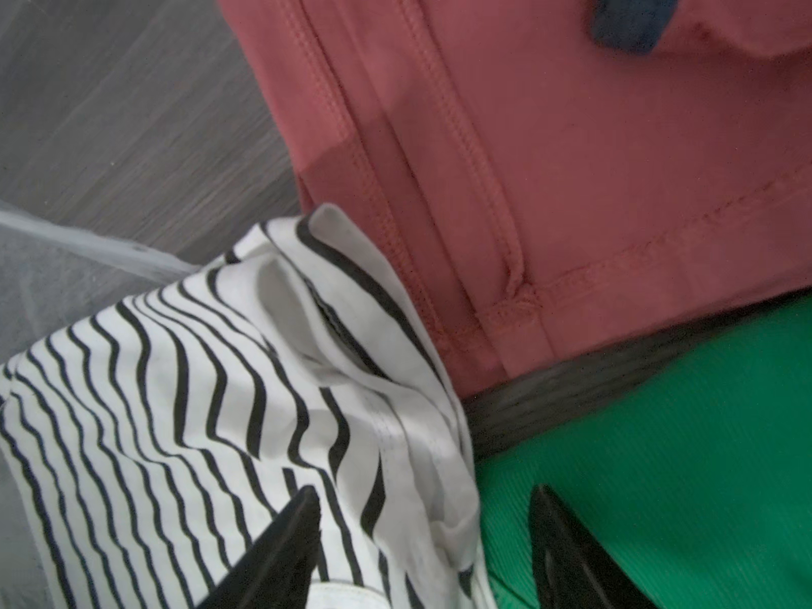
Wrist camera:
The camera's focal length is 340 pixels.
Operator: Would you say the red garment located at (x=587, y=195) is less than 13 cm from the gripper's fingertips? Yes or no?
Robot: Yes
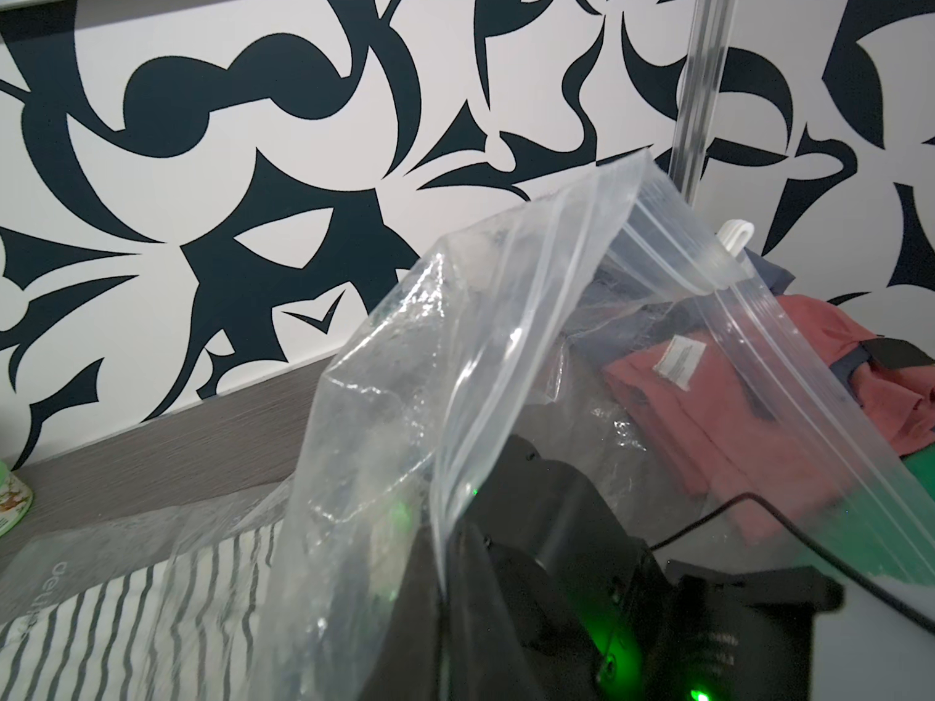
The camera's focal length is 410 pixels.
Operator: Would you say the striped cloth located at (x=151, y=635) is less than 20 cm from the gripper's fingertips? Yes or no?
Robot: No
